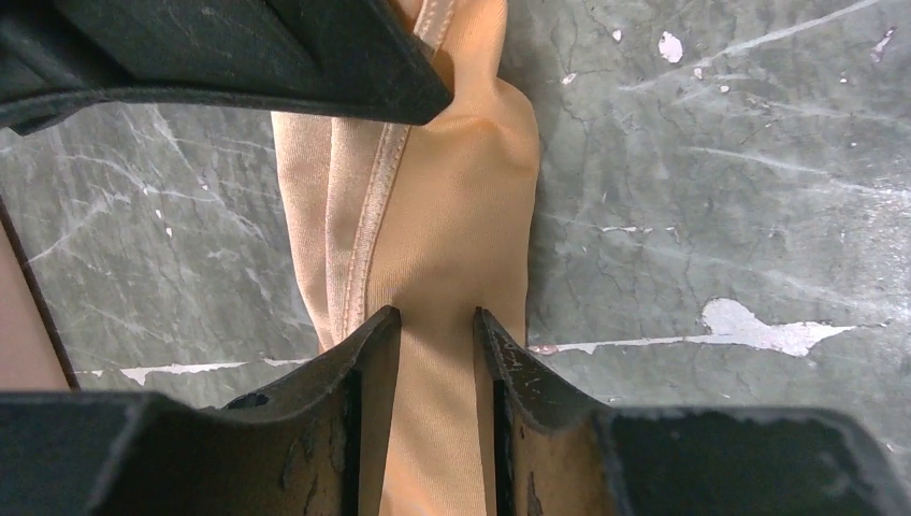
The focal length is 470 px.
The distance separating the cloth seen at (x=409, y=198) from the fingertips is 3.8 cm.
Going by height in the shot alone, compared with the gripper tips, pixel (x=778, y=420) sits lower.
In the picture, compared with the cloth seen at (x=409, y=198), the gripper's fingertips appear lower.
